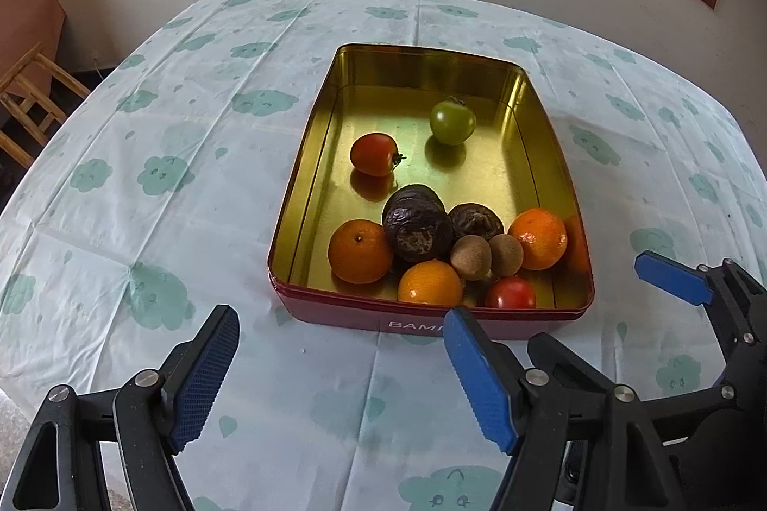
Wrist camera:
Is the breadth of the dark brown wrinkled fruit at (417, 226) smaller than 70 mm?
yes

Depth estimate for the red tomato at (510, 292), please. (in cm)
approx. 16.1 cm

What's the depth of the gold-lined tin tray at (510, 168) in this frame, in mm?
approx. 243 mm

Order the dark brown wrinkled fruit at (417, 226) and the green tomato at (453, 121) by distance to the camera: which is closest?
the dark brown wrinkled fruit

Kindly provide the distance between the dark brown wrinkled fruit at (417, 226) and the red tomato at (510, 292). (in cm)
approx. 6.4 cm

